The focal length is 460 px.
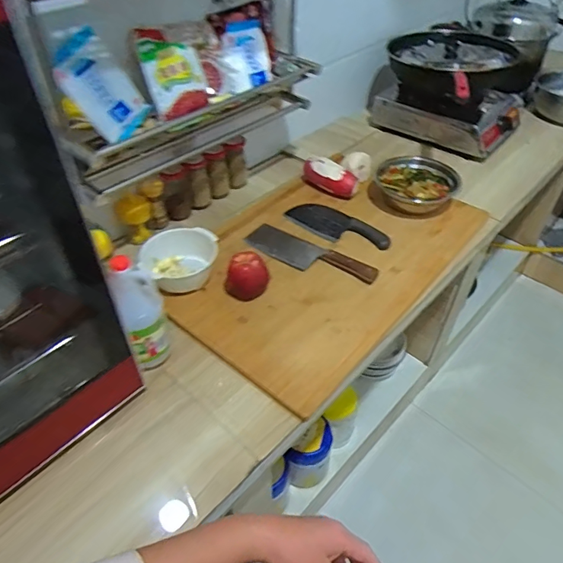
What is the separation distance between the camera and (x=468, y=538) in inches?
48.94

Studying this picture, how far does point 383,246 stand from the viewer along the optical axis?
962 mm

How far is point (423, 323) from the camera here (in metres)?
1.374

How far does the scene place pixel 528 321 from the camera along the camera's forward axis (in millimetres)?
1713

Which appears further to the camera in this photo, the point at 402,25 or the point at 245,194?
the point at 402,25

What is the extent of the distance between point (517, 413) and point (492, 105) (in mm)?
977

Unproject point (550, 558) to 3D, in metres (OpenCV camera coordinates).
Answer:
(0.706, 0.727, 1.215)

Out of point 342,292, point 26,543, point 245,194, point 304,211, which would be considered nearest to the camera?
point 26,543

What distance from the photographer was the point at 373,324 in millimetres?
830

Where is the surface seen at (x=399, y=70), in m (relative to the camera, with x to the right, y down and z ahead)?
(0.324, -0.577, 1.267)

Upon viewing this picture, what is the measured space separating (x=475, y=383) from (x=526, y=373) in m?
0.206

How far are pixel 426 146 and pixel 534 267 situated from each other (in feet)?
2.731

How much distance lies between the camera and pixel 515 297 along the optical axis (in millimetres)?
1757

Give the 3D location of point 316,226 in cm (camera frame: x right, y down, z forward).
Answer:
(7.6, -12.1, 102.0)

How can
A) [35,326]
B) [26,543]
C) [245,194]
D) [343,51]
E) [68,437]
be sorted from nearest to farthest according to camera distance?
[26,543] < [68,437] < [35,326] < [245,194] < [343,51]

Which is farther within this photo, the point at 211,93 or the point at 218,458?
the point at 211,93

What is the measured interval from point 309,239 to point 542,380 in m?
1.134

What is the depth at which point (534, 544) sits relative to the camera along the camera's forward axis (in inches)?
49.10

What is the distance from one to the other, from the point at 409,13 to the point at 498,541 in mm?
1623

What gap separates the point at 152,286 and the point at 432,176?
0.697 metres

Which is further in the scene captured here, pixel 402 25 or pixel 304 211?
pixel 402 25

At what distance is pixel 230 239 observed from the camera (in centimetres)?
97.4

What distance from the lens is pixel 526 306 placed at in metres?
1.739
